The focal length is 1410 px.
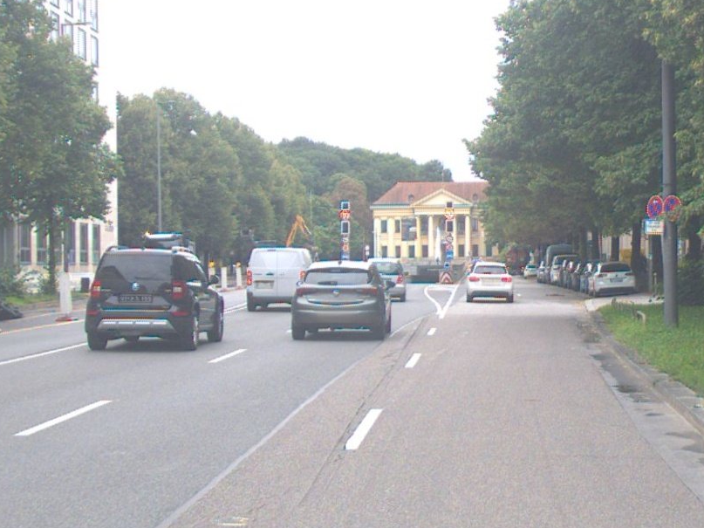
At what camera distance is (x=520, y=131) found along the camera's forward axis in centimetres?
3249

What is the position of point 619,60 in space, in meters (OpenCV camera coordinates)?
(5.61, -4.07, 29.15)

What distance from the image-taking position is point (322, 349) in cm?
2471

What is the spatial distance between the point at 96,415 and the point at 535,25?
2079cm

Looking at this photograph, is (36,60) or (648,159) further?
(36,60)

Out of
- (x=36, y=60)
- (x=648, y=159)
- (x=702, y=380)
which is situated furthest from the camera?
(x=36, y=60)

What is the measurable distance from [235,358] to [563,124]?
473 inches

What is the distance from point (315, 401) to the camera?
15631 mm

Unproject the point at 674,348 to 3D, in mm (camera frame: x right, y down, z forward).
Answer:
(4492, 1129, 19332)

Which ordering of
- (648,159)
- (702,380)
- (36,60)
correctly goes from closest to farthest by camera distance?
(702,380)
(648,159)
(36,60)

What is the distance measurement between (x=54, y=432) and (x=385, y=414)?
10.5 feet

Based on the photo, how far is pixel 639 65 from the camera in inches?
1166

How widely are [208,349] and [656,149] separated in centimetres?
973

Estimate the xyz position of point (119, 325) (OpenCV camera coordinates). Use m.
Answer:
(-3.66, 0.94, 22.98)

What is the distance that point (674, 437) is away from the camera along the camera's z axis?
12.1 meters

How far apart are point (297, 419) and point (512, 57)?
20710 millimetres

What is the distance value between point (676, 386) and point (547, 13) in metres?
15.6

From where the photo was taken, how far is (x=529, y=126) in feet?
106

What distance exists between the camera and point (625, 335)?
977 inches

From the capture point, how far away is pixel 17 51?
47.5 metres

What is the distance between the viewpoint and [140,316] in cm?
2295

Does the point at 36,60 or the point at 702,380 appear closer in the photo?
the point at 702,380
